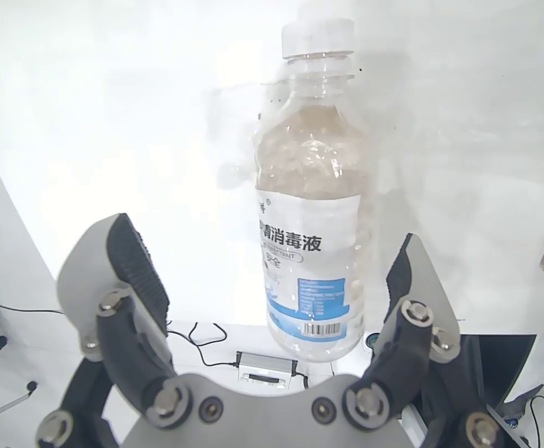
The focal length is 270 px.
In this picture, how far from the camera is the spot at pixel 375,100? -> 14.7 centimetres.
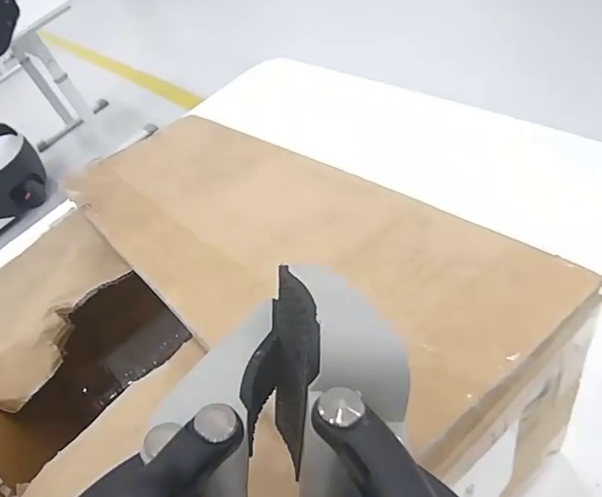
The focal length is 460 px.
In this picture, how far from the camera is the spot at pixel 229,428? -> 8.0 centimetres.
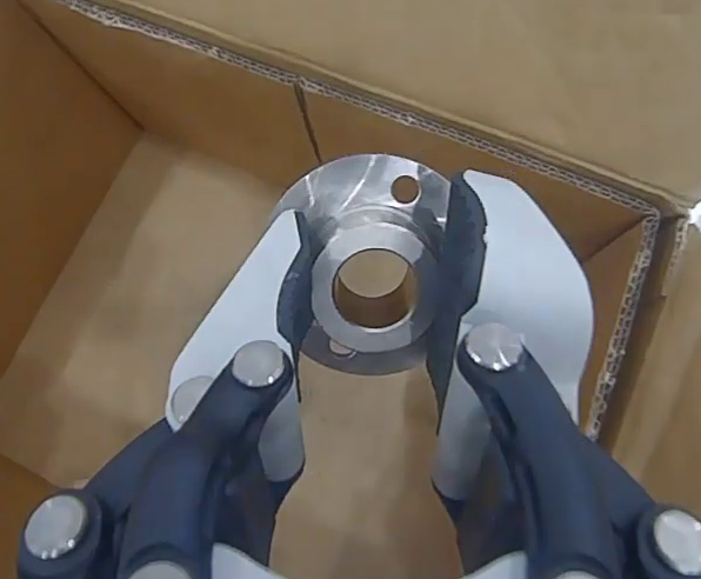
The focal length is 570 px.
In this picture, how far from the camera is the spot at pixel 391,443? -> 33.6 centimetres.
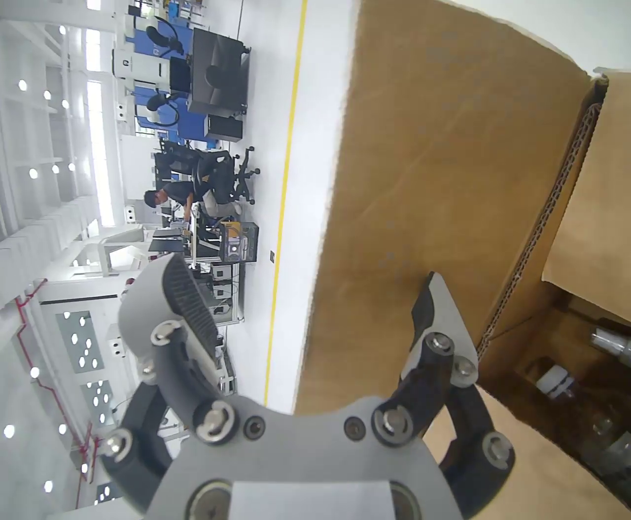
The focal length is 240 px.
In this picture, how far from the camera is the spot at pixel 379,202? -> 9.8 centimetres.
